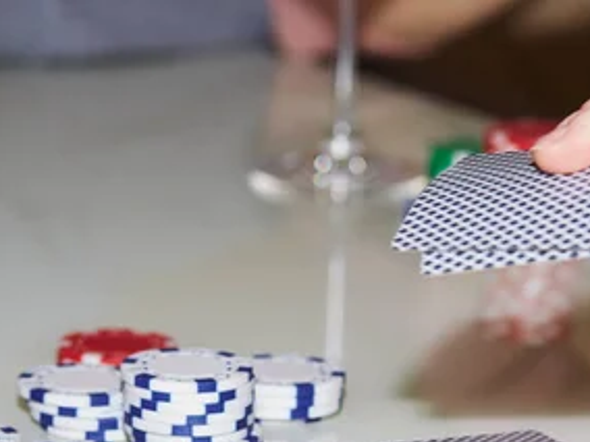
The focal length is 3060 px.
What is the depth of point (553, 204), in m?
0.88
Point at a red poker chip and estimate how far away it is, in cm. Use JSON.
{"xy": [109, 345], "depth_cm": 96.3}
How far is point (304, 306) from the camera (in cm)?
107.6
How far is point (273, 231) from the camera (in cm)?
120.2
